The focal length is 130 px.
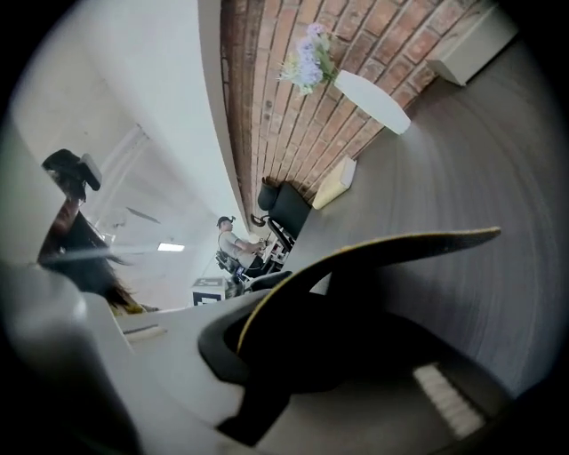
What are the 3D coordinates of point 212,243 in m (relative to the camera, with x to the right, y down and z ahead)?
(-2.727, 0.709, 4.401)

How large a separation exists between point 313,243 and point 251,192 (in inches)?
46.73

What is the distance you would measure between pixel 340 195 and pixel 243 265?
5.199ft

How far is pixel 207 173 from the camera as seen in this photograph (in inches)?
44.41

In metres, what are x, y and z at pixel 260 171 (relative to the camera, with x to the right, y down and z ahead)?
(-0.222, -0.408, 1.010)

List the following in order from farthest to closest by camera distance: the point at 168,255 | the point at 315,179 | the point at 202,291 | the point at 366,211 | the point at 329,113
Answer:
the point at 168,255, the point at 315,179, the point at 329,113, the point at 366,211, the point at 202,291

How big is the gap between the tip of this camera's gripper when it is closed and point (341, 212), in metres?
0.347

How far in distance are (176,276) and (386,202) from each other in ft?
15.636

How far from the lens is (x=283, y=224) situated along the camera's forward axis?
4.104ft

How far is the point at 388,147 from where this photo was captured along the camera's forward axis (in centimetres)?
28.9

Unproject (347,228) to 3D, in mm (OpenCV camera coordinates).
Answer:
(148, 14, 320)

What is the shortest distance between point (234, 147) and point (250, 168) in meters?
0.215

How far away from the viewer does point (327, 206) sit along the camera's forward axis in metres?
0.551

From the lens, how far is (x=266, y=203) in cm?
113.7

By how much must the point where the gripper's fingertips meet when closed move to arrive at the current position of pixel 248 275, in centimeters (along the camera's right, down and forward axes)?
(-51.8, 64.6, 156.3)

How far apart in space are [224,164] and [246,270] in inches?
51.96

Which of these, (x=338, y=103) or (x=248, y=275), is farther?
(x=248, y=275)

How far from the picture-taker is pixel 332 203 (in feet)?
1.715

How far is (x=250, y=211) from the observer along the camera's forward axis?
218.9 cm

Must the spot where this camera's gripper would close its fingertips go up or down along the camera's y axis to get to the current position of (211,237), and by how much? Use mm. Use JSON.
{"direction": "down", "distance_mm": 453}

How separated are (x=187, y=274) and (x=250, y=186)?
13.385 ft

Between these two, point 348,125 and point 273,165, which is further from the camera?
point 273,165

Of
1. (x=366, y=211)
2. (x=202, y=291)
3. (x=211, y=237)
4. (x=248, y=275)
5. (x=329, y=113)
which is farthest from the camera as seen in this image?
(x=211, y=237)

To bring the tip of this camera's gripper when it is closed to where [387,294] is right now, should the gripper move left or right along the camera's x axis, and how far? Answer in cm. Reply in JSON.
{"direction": "right", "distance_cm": 13.1}

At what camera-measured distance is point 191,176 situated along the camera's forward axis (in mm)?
1437

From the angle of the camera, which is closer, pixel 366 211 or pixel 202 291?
pixel 202 291

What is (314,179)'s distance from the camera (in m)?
0.796
